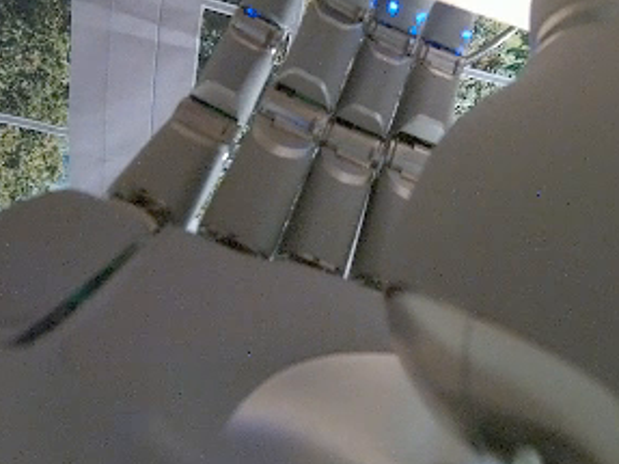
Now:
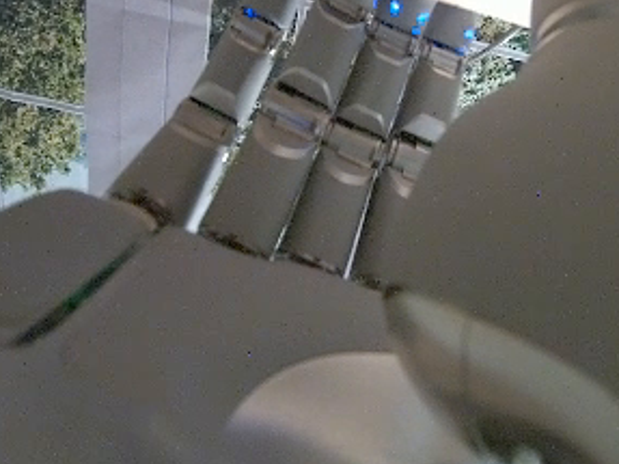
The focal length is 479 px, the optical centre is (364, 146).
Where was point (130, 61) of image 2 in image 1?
[116, 82]
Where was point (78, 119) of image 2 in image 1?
[61, 141]
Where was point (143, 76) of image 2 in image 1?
[129, 98]
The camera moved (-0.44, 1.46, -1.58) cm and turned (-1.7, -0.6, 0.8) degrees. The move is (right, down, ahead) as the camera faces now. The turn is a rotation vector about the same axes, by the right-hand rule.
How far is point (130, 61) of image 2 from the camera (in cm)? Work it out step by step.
Same point in image 1: (116, 82)
Lens distortion: small, but non-square pixels can throw off triangulation
Depth by eye: about 64.7 cm
